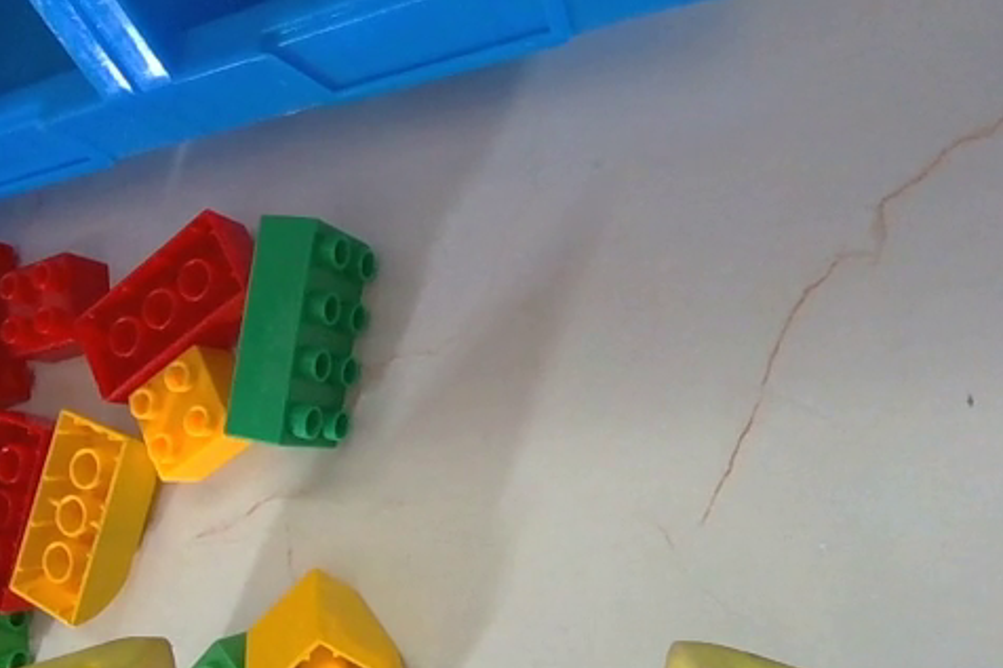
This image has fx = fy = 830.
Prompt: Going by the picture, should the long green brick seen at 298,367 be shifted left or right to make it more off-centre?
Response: Left.

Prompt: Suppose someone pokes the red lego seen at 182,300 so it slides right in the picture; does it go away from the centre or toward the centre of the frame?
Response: Toward the centre.

